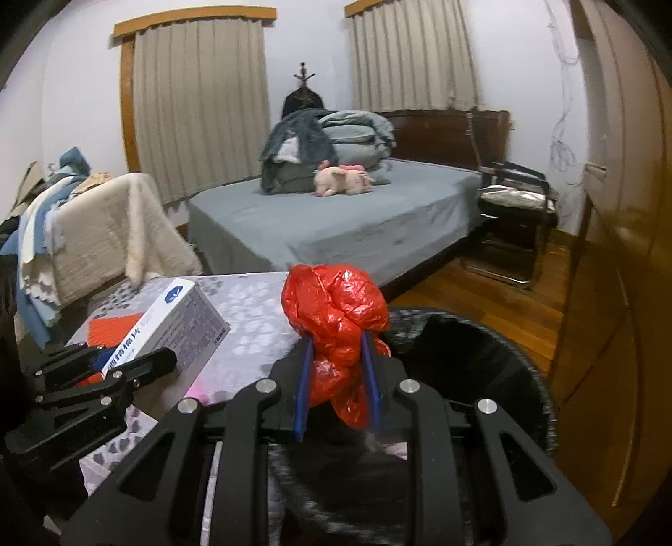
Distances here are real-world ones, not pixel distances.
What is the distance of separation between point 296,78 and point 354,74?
69.7cm

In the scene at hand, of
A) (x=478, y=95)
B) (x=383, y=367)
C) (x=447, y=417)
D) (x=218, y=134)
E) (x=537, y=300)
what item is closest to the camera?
(x=447, y=417)

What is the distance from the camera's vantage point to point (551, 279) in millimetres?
1234

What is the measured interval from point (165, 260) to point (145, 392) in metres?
0.70

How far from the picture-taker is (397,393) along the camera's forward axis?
74mm

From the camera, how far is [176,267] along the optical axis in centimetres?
70.7

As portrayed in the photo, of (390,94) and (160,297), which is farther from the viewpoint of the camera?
(390,94)

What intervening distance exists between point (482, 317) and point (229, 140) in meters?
2.73

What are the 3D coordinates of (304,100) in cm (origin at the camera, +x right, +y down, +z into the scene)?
(-37.9, -199.4, 243.6)

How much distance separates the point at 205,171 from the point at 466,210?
7.944ft

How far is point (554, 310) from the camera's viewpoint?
1006 millimetres

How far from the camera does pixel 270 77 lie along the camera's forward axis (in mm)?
2239

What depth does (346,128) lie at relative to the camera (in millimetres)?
1350

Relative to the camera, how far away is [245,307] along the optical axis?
1.451 feet

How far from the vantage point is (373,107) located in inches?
95.52

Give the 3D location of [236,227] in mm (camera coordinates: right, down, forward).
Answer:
(-435, -207, 1042)

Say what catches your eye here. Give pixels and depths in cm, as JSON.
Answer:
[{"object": "black chair", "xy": [517, 210], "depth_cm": 106.6}, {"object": "crumpled red plastic bag", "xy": [336, 319], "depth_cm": 11.2}, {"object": "big bed", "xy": [357, 218], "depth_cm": 96.3}, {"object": "pink toy pig", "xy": [342, 180], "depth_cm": 125.6}]

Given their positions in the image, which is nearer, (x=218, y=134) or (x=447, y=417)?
(x=447, y=417)
